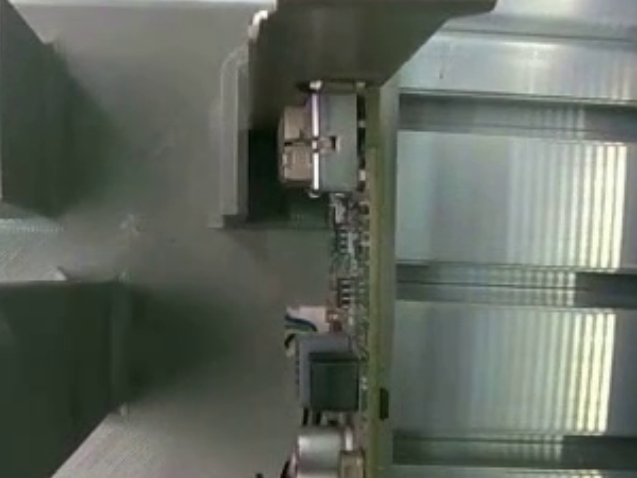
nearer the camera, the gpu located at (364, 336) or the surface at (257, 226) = The gpu located at (364, 336).
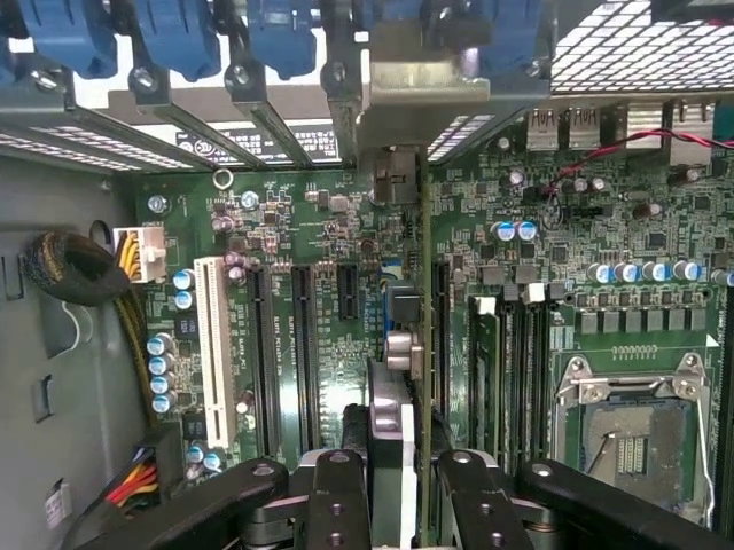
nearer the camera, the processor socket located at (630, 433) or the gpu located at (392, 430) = The gpu.
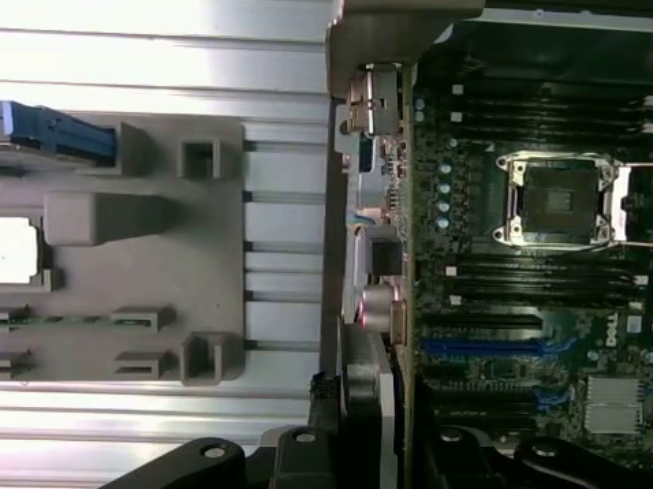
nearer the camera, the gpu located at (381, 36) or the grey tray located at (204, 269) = The gpu.
